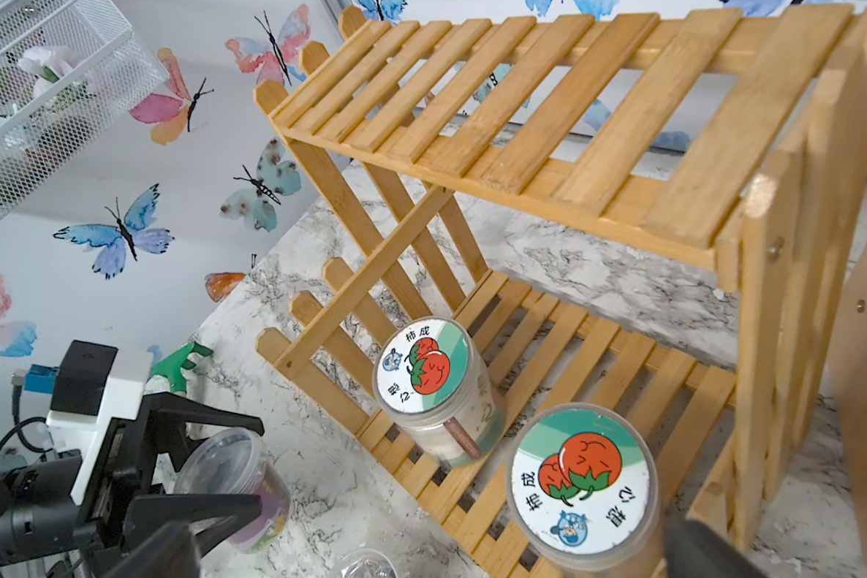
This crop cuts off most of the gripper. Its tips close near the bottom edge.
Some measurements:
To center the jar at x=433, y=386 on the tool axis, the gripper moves 0.8 cm right and 13.8 cm down.
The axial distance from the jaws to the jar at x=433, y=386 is 22.2 cm.
